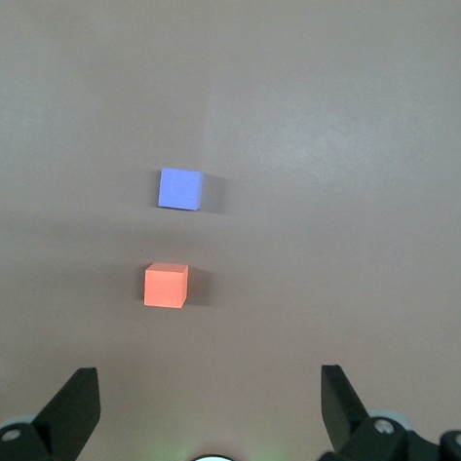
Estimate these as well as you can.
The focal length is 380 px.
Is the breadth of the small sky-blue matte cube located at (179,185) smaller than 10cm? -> Yes.
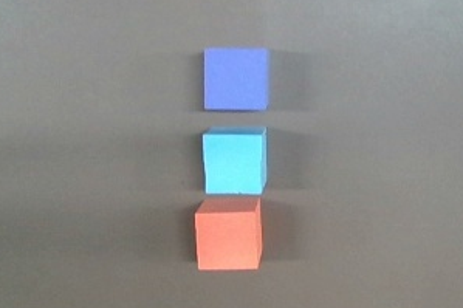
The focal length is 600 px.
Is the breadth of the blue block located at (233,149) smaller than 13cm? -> Yes.
